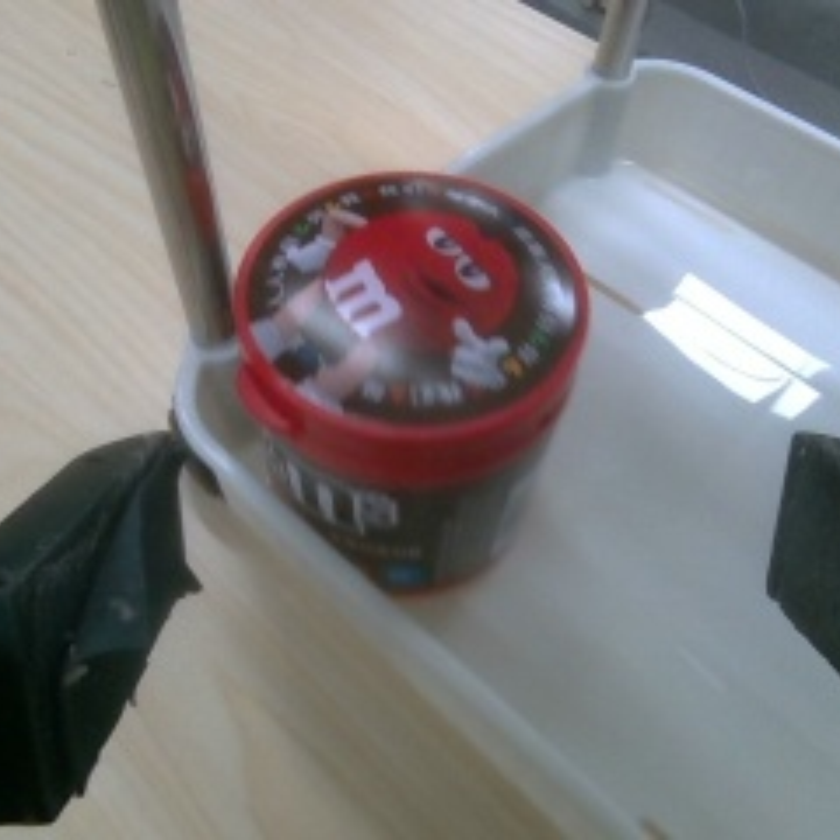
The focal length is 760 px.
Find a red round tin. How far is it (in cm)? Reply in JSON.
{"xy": [407, 285], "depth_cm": 13.6}
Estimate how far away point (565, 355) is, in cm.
13.3
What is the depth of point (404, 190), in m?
0.150
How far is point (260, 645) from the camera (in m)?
0.215
